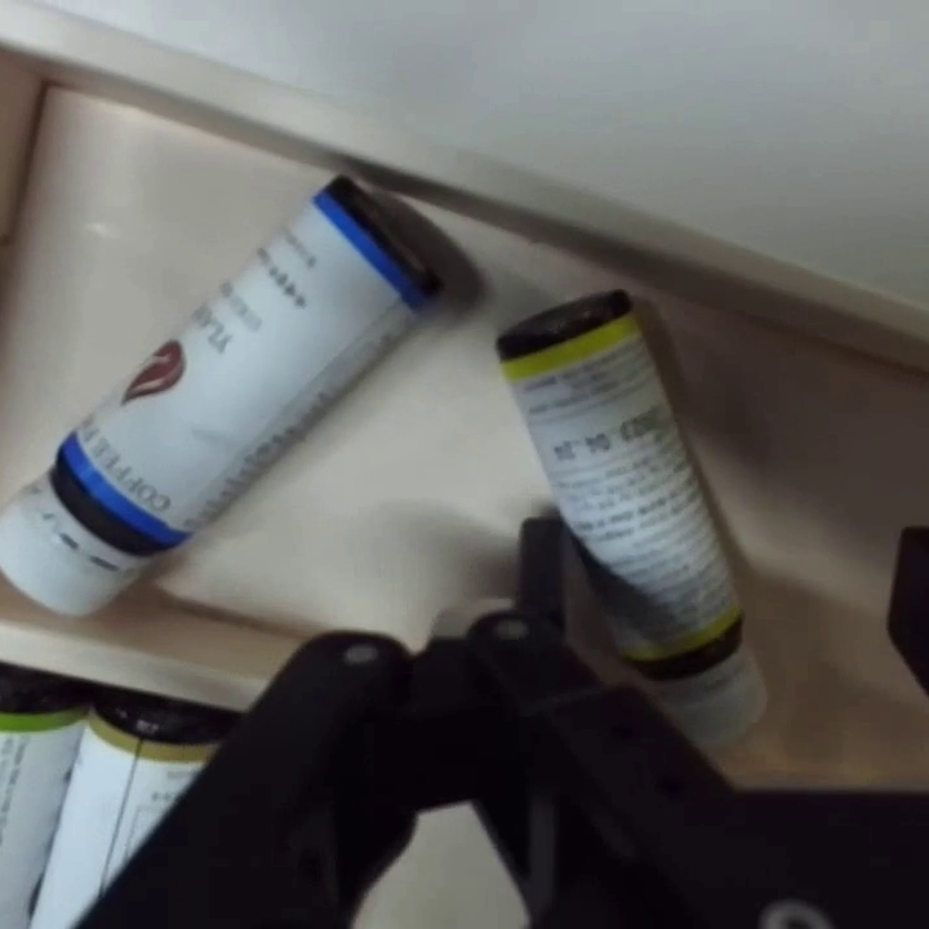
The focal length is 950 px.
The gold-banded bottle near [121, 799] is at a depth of 15 cm.
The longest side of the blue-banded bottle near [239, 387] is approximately 8 cm.
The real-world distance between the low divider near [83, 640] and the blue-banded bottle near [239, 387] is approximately 5 cm.
